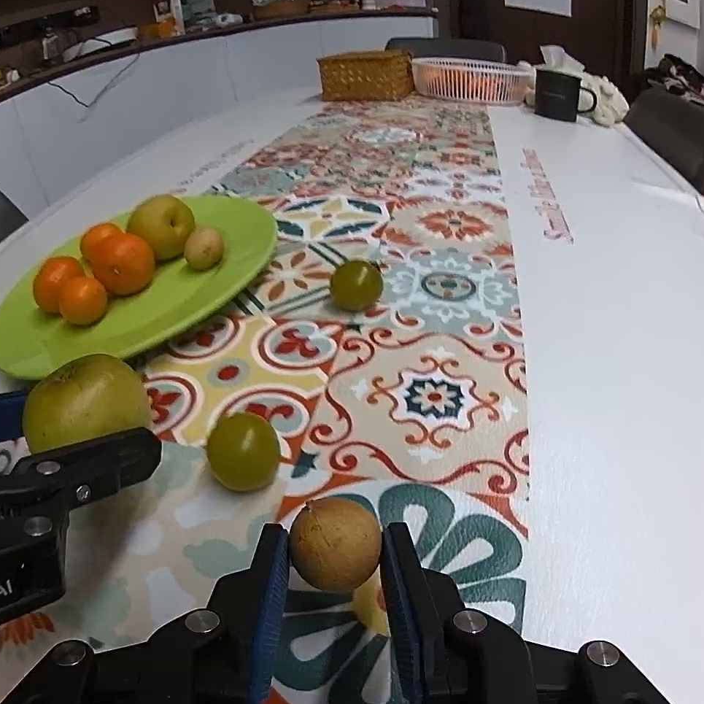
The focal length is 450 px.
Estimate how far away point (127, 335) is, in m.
0.230
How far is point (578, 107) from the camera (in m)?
0.588
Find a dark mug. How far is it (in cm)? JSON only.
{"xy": [556, 89], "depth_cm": 56.6}
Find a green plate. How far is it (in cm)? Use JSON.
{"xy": [29, 343], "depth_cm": 23.8}
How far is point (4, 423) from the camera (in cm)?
13.8
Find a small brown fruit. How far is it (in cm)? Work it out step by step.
Location: (333, 540)
Edge pixels: (335, 497), (335, 592)
Apparent size = 592 − 497 = 95 px
Real size ≈ 2.4 cm
Depth = focal length × real size ÷ apparent size = 450 × 2.4 ÷ 95 = 11.4 cm
